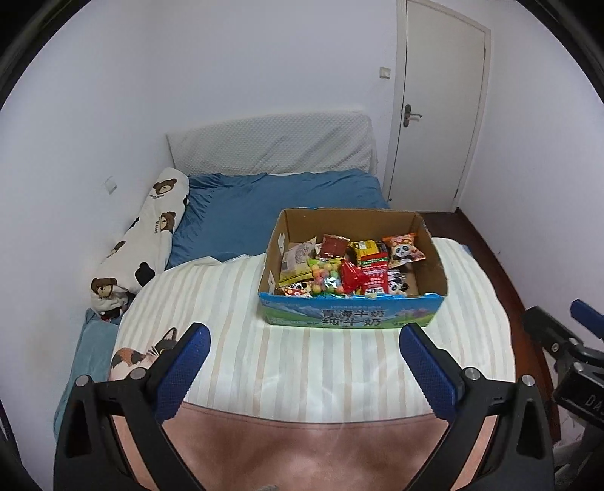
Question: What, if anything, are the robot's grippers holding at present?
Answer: The grippers are not holding anything.

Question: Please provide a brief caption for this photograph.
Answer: Box of packaged snacks on a bed

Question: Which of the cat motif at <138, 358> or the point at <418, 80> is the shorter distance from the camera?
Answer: The cat motif at <138, 358>.

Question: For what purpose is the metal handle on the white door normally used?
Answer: Opening and closing the door

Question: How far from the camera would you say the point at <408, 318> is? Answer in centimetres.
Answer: ~39.4 cm.

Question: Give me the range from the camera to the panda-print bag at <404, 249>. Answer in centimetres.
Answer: ~47.6 cm.

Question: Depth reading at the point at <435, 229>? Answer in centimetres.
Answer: ~184.8 cm.

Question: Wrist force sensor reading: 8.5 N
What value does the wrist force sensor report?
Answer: The wrist force sensor reports 8.5 N.

